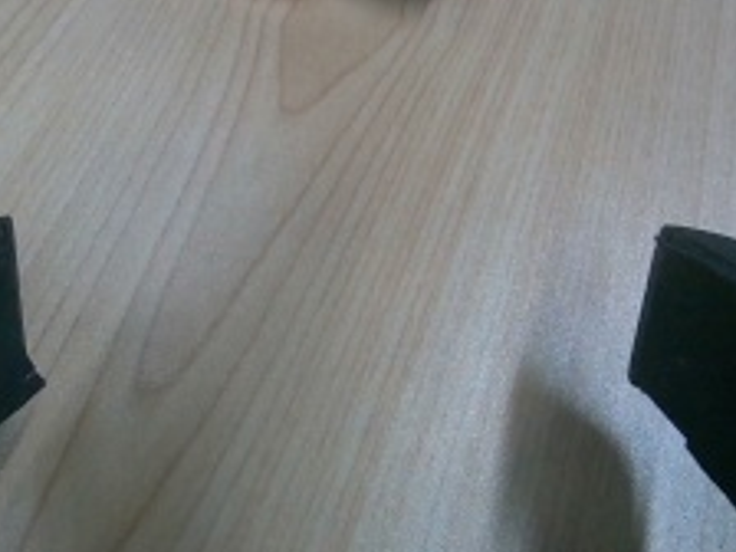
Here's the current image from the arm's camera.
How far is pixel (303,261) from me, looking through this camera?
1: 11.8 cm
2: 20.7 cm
1
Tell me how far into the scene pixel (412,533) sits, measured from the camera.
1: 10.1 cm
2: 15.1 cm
1
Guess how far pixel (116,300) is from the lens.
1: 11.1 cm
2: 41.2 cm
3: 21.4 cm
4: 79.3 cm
1
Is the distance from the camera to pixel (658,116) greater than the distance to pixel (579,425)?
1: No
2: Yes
2
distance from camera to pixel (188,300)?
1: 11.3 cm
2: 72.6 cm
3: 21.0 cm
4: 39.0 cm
1
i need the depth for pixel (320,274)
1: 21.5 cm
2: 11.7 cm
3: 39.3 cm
2
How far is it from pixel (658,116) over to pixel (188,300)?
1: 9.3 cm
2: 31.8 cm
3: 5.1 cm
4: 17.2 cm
1
